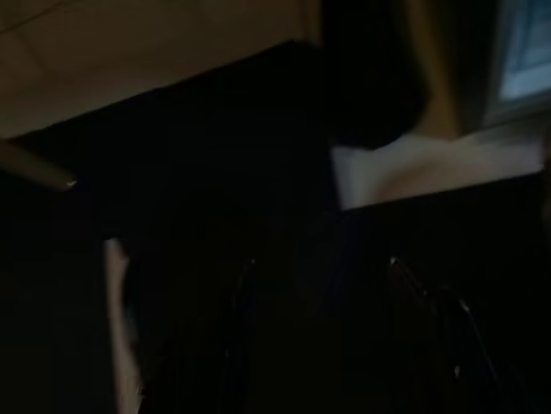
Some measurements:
the spot at pixel (429, 173) distance to camera:
0.517 m
the spot at pixel (432, 24) z distance from camera:
0.537 m
the spot at pixel (148, 91) distance from viewpoint:
0.695 m
depth excess of the spot at pixel (222, 59) over the spot at pixel (425, 64):
0.120 m
closer to camera (the spot at pixel (485, 115) vs the spot at pixel (427, 324)):
The spot at pixel (427, 324)
the spot at pixel (148, 91) / the spot at pixel (425, 64) distance:
0.379 m
straight-line distance the spot at pixel (432, 24) to the spot at pixel (222, 59):
0.268 m
